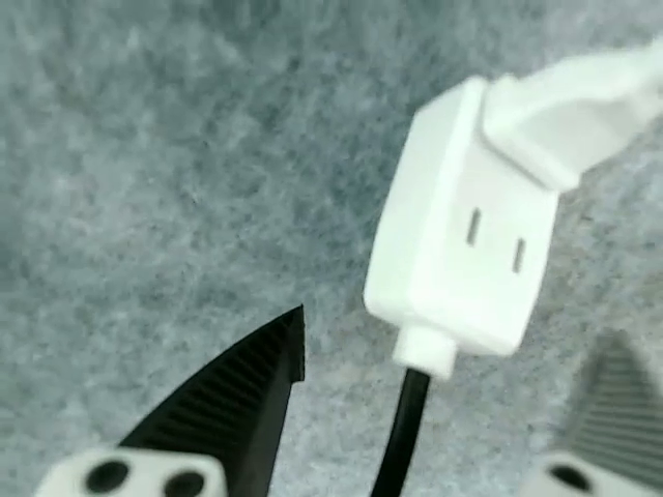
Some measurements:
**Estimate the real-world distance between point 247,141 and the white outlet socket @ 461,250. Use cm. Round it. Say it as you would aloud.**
Five centimetres.

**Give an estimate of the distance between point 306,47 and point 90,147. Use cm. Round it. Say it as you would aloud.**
Five centimetres.

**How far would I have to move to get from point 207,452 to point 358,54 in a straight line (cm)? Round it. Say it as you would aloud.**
Eight centimetres.

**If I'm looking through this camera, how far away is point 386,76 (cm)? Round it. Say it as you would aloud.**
Ten centimetres.

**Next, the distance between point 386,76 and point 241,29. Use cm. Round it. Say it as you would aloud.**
Three centimetres.

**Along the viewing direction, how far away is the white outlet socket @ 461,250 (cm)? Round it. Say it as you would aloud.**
Nine centimetres.

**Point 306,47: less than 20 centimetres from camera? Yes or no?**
Yes.

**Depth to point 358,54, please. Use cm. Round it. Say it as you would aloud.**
Nine centimetres.

